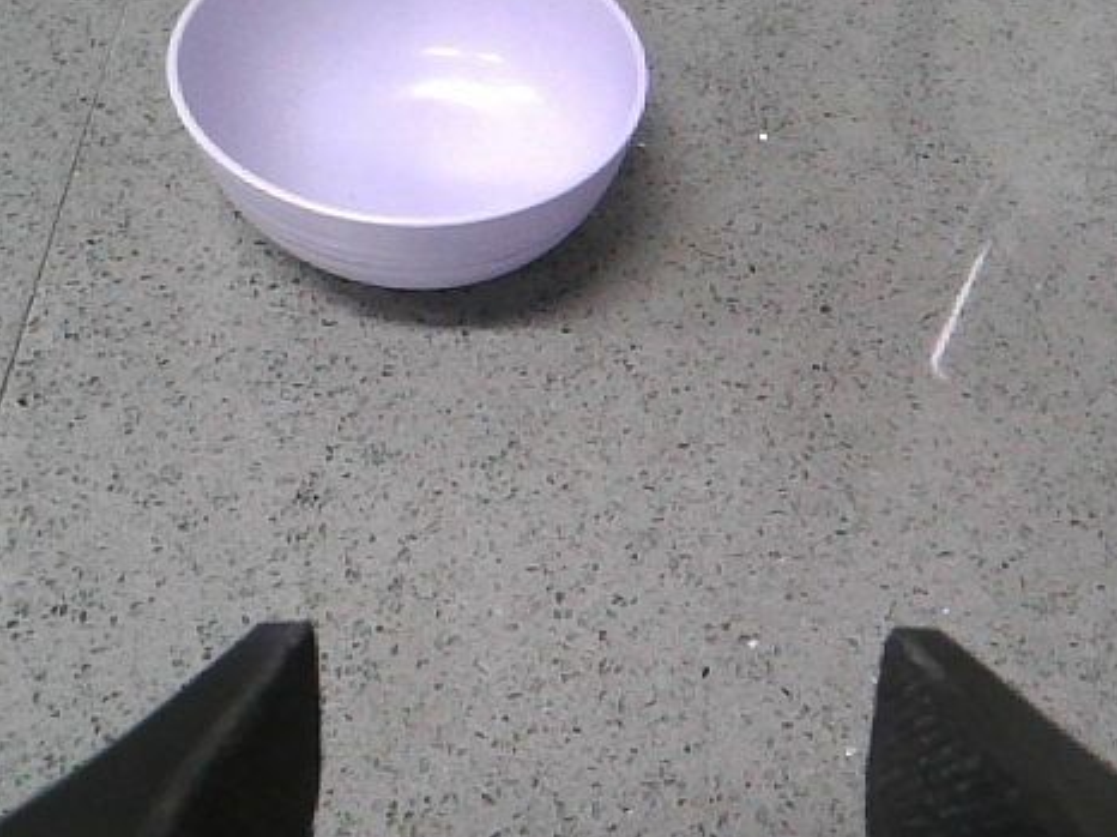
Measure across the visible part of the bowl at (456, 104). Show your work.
Actual size ≈ 12.7 cm
Edges: (176, 104), (643, 104)
Size in the image = 643 - 176 = 467 px
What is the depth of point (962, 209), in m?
0.413
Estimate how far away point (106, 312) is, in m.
0.350
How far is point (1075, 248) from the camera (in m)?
0.407
